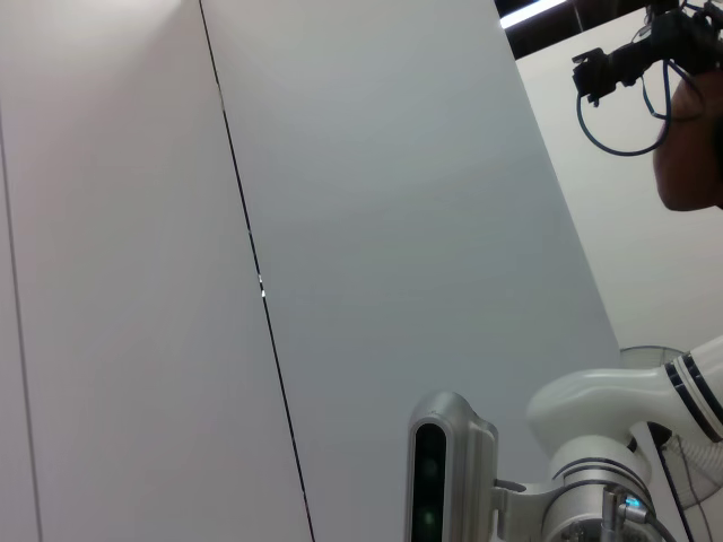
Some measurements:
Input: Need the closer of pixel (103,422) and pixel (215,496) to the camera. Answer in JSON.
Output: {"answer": "pixel (103,422)"}
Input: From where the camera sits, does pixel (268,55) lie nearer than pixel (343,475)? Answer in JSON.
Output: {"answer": false}
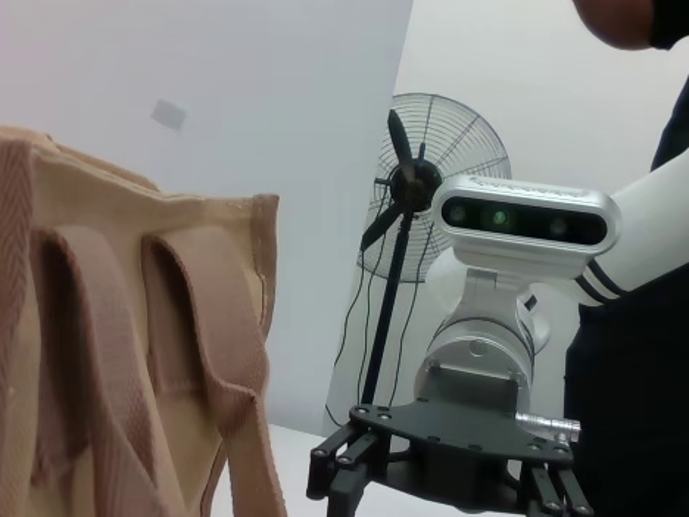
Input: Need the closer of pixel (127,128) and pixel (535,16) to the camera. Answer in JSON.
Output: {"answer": "pixel (127,128)"}
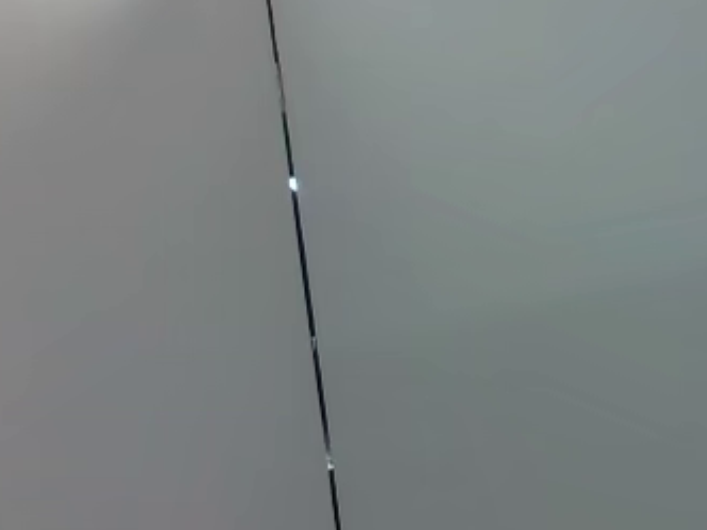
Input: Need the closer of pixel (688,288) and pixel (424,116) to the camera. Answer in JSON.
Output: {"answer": "pixel (688,288)"}
